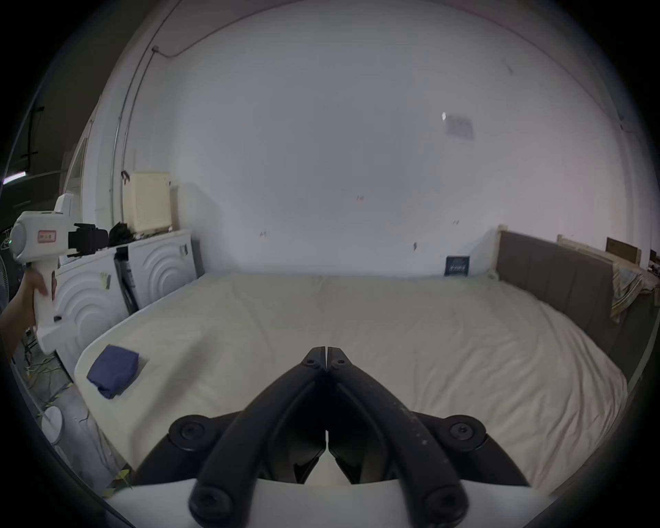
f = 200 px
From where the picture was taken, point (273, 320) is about 66.7 cm away.
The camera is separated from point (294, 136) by 104.7 cm.
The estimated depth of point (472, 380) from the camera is 33.6 cm.
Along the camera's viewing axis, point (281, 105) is 99.2 cm out.
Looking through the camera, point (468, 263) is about 107.4 cm away.
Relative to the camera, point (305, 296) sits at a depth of 85.9 cm.
